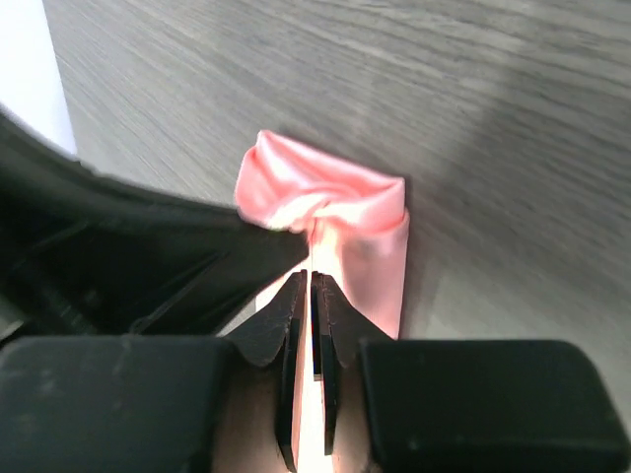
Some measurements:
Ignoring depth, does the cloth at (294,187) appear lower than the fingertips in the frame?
No.

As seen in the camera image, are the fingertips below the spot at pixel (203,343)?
No.

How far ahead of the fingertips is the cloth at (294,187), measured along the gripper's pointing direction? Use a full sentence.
The forward offset of the cloth at (294,187) from the gripper's fingertips along the gripper's pointing direction is 1.3in.

